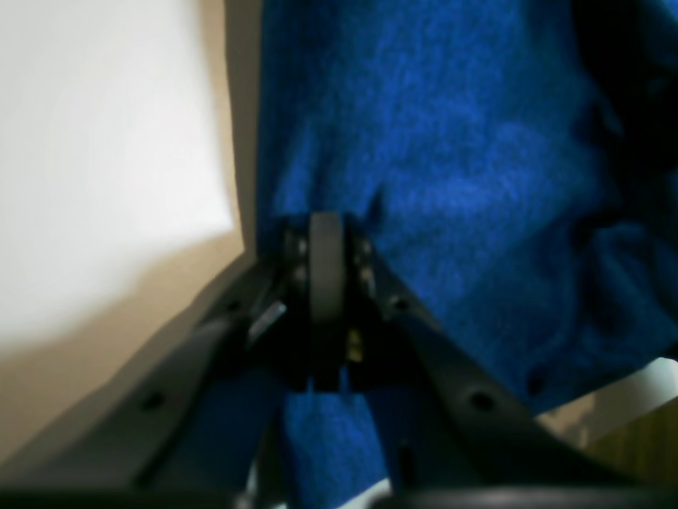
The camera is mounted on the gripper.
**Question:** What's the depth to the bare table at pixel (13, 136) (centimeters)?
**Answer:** 9.6 cm.

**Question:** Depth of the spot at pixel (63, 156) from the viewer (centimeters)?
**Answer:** 10.1 cm.

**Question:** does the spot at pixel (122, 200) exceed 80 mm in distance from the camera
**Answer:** Yes.

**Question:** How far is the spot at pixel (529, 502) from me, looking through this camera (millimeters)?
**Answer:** 38 mm.

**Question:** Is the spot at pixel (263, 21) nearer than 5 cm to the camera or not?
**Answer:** No.

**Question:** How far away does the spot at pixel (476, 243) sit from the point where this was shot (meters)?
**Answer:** 0.150 m.

